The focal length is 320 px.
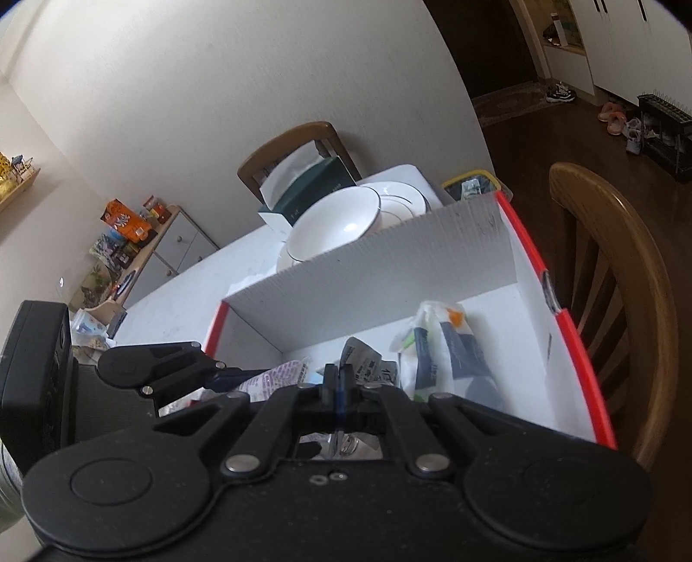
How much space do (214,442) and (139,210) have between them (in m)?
1.530

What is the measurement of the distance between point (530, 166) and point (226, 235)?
5.380 feet

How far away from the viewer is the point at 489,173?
1105 mm

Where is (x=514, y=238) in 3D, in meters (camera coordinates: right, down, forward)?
(0.126, -0.041, 0.205)

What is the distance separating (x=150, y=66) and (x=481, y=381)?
1379mm

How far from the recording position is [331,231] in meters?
0.371

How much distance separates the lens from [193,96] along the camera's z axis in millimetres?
949

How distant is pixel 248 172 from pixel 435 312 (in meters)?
1.135

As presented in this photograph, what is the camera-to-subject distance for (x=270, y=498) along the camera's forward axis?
0.048m

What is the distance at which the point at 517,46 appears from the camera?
1.772 metres

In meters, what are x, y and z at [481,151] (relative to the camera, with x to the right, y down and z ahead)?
(0.571, -0.577, 1.111)

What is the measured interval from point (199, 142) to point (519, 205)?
144.2 cm

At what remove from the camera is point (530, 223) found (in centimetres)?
121.8

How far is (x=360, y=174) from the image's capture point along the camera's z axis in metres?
1.214

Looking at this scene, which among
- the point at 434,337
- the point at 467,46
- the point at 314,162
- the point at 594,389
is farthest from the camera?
the point at 467,46

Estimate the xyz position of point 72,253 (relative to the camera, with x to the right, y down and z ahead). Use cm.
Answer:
(-112.6, -17.6, 100.8)

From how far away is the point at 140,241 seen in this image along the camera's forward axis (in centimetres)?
118.8

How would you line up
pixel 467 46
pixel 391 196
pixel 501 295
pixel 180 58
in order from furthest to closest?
1. pixel 467 46
2. pixel 180 58
3. pixel 391 196
4. pixel 501 295

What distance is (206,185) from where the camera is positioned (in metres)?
1.240

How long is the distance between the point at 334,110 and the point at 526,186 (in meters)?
1.032

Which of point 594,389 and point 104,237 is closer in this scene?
point 594,389

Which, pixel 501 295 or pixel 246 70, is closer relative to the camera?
pixel 501 295

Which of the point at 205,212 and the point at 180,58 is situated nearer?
the point at 180,58
